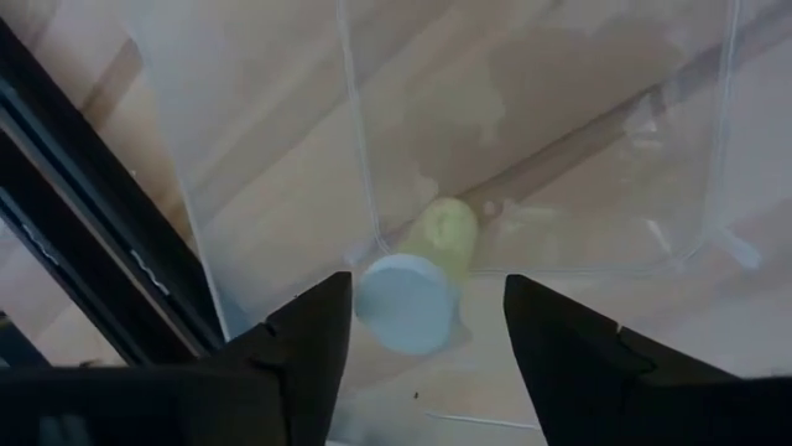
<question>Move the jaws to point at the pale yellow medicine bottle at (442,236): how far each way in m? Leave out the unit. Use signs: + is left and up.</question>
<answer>(-0.004, +0.008)</answer>
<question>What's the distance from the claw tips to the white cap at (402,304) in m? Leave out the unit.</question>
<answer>0.010</answer>
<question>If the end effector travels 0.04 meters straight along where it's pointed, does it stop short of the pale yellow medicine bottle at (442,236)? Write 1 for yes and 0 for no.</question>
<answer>0</answer>
